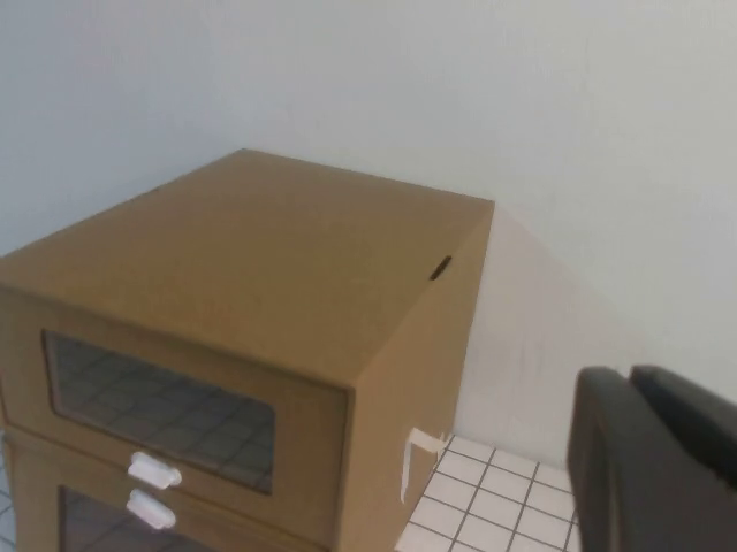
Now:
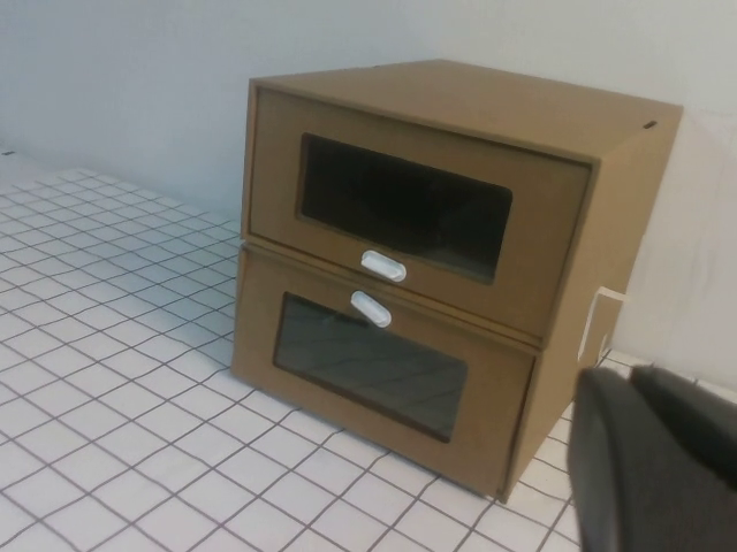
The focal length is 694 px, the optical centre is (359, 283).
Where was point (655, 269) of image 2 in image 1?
[487, 357]
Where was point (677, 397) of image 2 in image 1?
on the gripper
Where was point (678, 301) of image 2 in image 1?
[512, 387]
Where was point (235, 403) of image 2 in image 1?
out of view
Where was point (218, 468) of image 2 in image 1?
out of view
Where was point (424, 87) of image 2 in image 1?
[200, 234]
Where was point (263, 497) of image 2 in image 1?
out of view
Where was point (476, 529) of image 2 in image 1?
out of view
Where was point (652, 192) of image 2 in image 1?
[468, 298]
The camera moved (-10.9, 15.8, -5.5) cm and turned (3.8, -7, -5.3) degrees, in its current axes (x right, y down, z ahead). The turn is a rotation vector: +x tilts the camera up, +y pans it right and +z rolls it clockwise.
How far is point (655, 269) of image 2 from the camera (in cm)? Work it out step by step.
In image 1: (487, 357)
Lens distortion: small
Without the rotation = (487, 357) rotated by (-3.8, 7, 5.3) degrees = (569, 423)
Shift in y = 423 - 269 = 154 px
Pixels from centre = 423 - 283 = 140 px
Depth = (focal length · move down - pixels from centre · move ahead) / shift = (694 · 15.8 - 140 · (-5.5)) / 154 = (10965.2 - (-770)) / 154 = 11735.2 / 154 = 76.2 cm
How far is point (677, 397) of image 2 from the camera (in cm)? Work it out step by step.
In image 1: it moves with the camera, so can't triangulate
Depth by eye ≈ 10.2 cm
